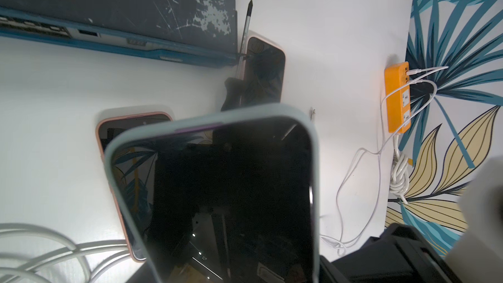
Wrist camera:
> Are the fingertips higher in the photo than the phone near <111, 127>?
no
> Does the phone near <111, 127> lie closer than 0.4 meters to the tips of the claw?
yes
